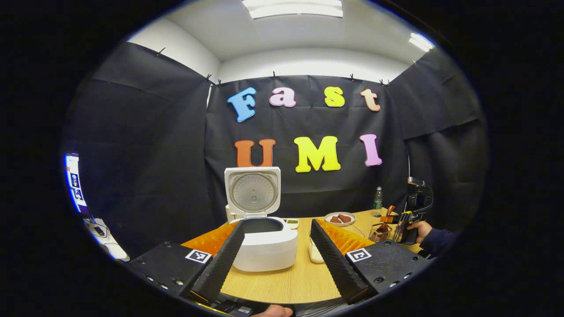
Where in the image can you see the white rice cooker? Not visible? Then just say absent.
269,244
